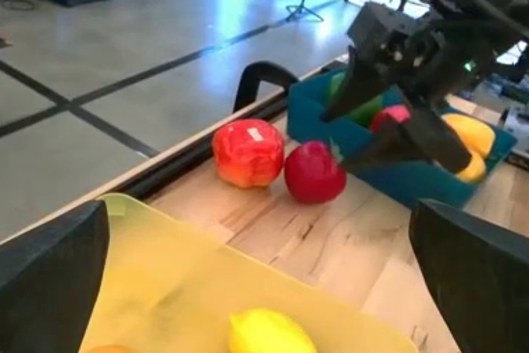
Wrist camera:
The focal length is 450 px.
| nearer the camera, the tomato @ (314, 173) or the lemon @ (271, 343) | lemon |
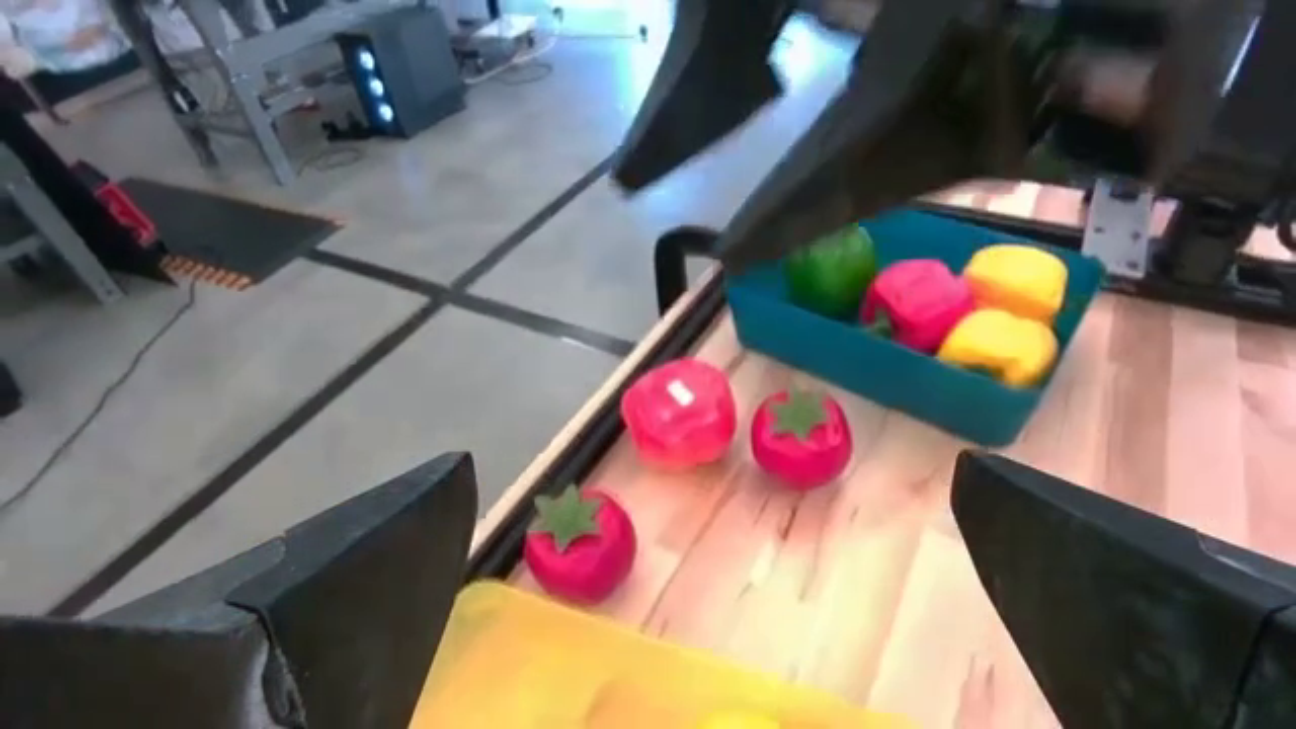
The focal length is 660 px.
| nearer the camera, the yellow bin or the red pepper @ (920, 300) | yellow bin |
